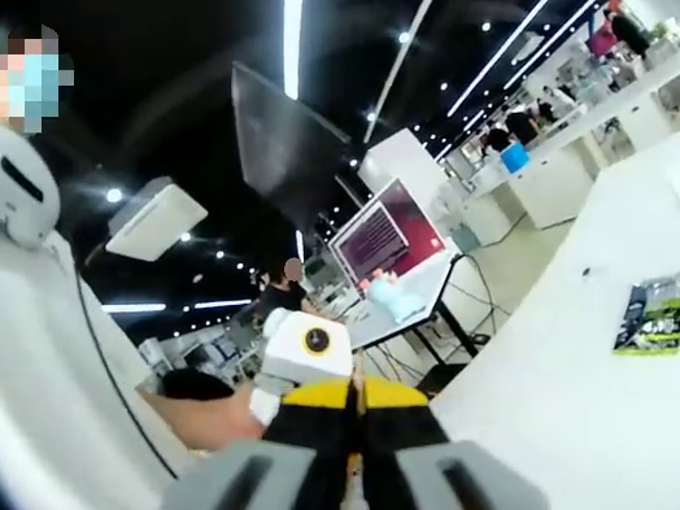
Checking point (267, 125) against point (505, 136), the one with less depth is point (267, 125).
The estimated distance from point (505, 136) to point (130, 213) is 5.64 m.
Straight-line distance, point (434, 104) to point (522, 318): 5.27 m.
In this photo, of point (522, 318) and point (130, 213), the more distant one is point (130, 213).
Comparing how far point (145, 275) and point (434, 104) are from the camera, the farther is point (434, 104).
